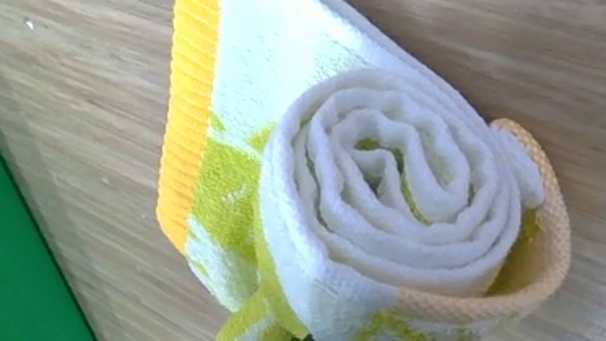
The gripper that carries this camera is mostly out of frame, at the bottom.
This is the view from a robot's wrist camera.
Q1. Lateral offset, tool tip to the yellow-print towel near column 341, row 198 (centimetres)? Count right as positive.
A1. -0.6

